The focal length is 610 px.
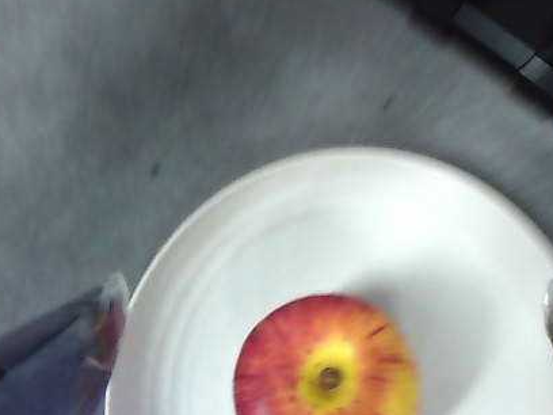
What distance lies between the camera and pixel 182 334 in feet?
0.920

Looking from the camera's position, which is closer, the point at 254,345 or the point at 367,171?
the point at 254,345

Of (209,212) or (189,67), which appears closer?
(209,212)

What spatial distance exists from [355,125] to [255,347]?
132 millimetres

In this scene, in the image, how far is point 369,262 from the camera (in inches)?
10.93

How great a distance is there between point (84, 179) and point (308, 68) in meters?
0.127

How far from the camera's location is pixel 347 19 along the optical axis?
0.315 m

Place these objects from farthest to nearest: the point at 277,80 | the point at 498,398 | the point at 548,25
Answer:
1. the point at 277,80
2. the point at 548,25
3. the point at 498,398

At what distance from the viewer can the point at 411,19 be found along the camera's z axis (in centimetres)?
30.8

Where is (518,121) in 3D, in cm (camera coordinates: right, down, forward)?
(11.7, -4.2, 28.5)

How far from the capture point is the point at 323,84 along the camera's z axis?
0.310 m

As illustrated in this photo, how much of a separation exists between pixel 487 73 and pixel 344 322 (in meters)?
0.155

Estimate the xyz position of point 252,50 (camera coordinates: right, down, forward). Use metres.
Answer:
(-0.013, -0.083, 0.322)

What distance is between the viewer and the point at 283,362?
21.3 centimetres

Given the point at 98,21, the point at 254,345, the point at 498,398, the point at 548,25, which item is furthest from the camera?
the point at 98,21

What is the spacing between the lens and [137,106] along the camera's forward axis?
0.327m

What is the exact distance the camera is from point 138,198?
0.314 m

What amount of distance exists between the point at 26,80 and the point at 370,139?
189 millimetres

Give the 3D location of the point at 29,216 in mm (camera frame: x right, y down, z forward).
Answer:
(-123, 4, 323)

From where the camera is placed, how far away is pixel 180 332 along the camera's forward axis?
0.920 ft

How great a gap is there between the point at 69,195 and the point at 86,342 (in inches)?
8.64

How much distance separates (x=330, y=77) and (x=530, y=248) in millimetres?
131
